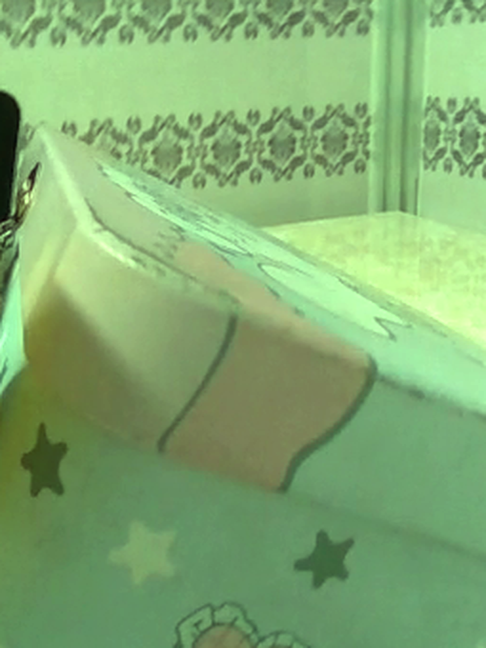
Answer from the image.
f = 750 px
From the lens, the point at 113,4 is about 67.6 centimeters away.
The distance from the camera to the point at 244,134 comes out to 75.1 centimeters.
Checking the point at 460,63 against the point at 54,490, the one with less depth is the point at 54,490.
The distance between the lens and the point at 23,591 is 7.7 centimeters.
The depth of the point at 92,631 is 7.8 centimeters.
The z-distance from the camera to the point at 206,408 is 7.3 centimeters.
